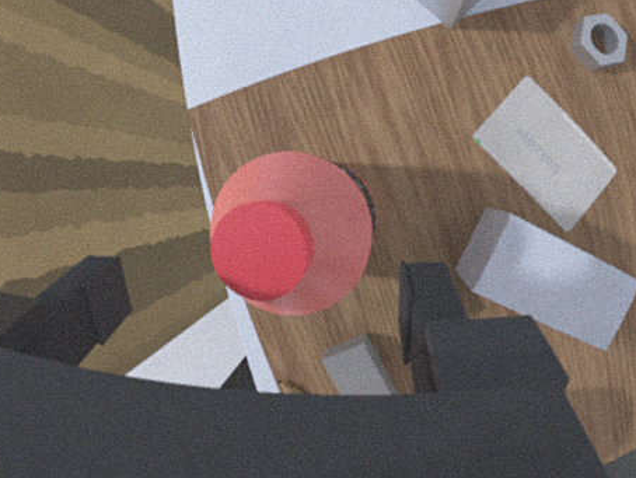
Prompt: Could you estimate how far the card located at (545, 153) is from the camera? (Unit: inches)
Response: 9.1 in

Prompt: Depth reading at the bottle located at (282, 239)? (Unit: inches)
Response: 5.0 in

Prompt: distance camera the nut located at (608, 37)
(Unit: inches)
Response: 8.1 in

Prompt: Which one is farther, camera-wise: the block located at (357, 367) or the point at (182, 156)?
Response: The point at (182, 156)

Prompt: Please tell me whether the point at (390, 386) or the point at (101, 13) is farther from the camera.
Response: The point at (101, 13)

